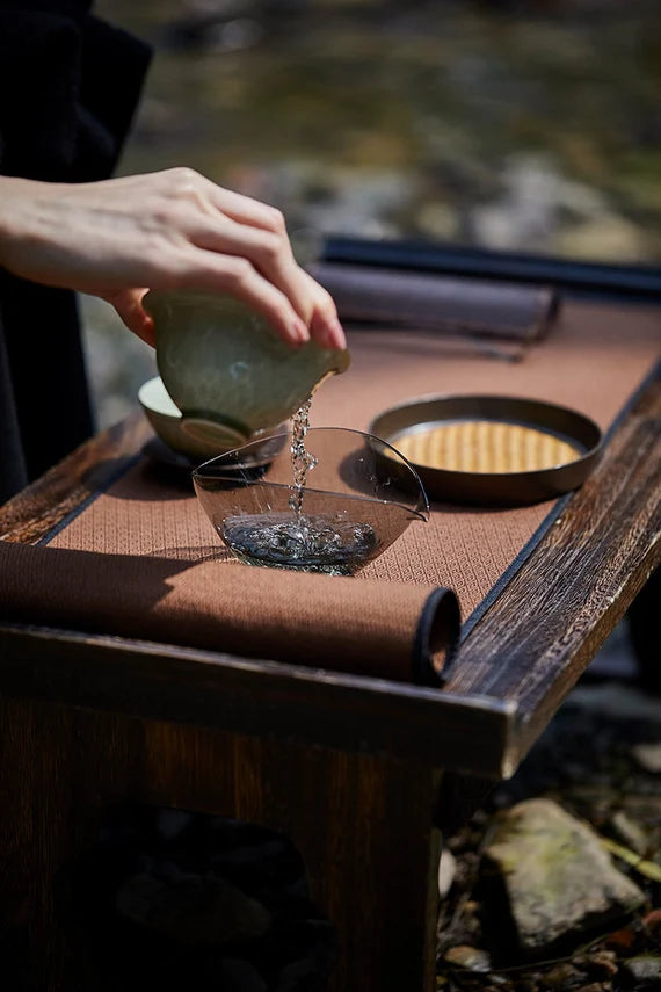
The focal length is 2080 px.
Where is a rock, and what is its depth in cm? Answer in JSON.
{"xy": [554, 876], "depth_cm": 129.2}
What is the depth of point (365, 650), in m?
0.934
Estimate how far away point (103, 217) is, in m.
0.933
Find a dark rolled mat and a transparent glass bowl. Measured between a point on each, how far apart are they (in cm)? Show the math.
Dark rolled mat: pixel (438, 302), depth ≈ 144.8 cm
Transparent glass bowl: pixel (316, 511), depth ≈ 105.4 cm
Gap across the image ≈ 16.5 cm
Depth gap = 144.8 − 105.4 = 39.4 cm
Straight-line distance = √(gap across the image² + depth gap²) = √(16.5² + 39.4²) = 42.7 cm
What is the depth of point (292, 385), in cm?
95.6
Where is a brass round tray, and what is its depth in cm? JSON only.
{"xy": [492, 447], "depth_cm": 122.5}
